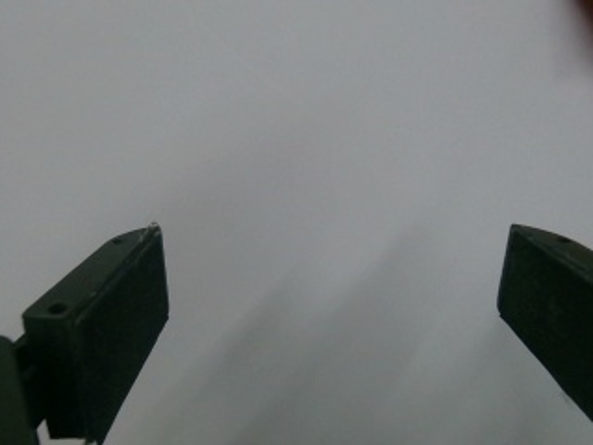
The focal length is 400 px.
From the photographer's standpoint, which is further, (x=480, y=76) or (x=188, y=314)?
(x=480, y=76)

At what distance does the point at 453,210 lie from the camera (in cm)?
14.6

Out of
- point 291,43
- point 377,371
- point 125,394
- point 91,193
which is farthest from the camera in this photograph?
point 291,43

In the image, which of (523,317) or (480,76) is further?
(480,76)

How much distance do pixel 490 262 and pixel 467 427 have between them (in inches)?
2.05

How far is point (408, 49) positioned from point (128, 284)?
0.167 m

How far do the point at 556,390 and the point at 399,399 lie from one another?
44 millimetres

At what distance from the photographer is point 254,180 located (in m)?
0.164

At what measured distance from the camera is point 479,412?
0.115m

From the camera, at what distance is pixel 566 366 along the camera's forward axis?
0.079 m

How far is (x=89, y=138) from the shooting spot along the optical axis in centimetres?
18.8

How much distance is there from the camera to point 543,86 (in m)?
0.166

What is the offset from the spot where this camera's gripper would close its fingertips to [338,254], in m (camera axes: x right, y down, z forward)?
(0.007, 0.004, 0.030)

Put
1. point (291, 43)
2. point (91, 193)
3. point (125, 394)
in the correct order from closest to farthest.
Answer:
point (125, 394)
point (91, 193)
point (291, 43)

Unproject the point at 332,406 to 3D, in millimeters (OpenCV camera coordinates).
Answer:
(11, 55, 121)

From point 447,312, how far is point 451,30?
136 millimetres

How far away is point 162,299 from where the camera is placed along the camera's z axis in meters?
0.093

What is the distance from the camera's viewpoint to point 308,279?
0.141 metres

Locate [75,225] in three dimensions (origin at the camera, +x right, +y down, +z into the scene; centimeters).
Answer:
(-9.2, 0.1, 16.5)

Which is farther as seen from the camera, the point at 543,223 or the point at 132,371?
the point at 543,223

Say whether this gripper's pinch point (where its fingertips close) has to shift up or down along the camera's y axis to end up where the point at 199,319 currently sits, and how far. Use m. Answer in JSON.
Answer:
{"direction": "down", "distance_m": 0.026}

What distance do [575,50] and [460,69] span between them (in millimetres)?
48

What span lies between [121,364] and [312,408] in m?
0.066

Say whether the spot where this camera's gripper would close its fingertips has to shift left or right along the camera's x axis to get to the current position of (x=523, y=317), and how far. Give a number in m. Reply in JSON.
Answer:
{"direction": "right", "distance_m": 0.043}

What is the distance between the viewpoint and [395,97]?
0.175m

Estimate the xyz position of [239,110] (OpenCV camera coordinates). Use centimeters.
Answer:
(-2.6, -5.1, 18.3)

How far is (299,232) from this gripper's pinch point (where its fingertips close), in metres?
0.037
